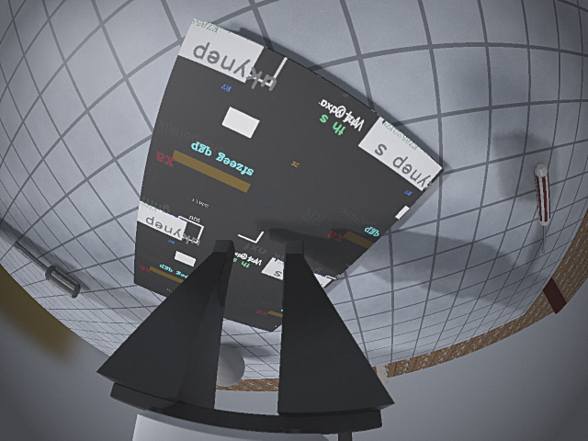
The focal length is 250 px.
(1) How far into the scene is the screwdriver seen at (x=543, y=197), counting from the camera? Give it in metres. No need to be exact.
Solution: 0.12 metres
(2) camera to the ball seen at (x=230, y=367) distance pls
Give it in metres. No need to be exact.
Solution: 0.25 metres
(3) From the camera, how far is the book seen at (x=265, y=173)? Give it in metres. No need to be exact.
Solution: 0.12 metres
